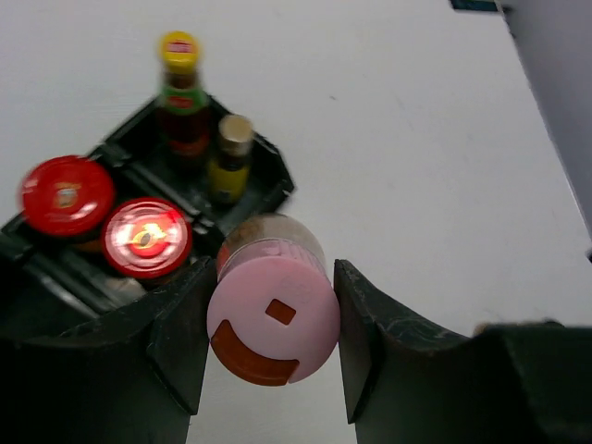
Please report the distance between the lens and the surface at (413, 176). 53.3 cm.
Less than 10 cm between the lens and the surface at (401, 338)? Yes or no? Yes.
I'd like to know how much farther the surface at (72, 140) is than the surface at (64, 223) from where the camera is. 15.4 cm.
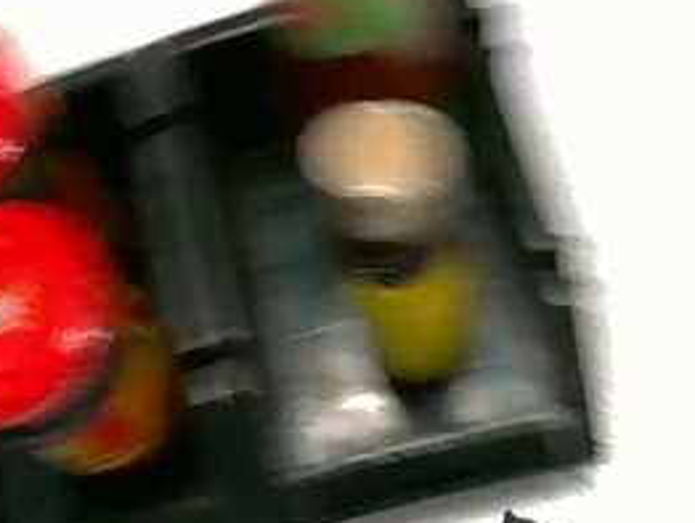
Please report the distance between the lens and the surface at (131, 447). 33.9 cm.
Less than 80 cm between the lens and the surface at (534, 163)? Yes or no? Yes.
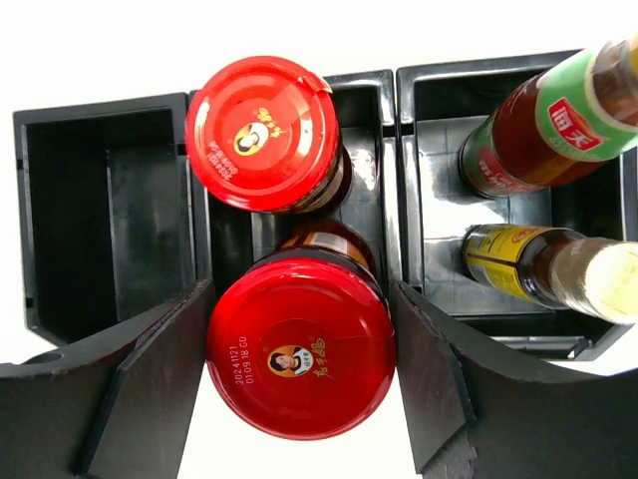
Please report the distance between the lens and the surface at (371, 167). 29.0 cm.
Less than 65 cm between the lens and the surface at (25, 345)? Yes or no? Yes.
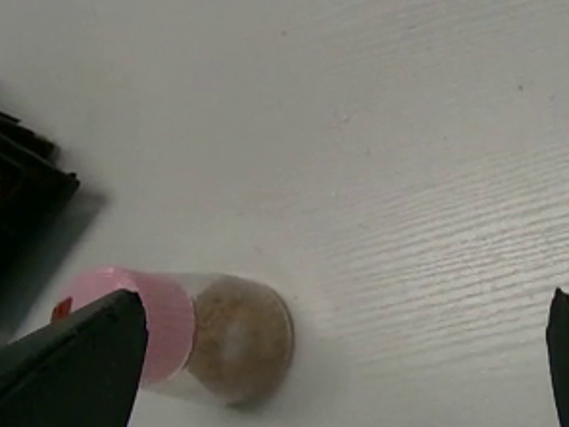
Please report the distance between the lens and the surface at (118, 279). 30.2 cm.
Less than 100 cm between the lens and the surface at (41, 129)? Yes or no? Yes.
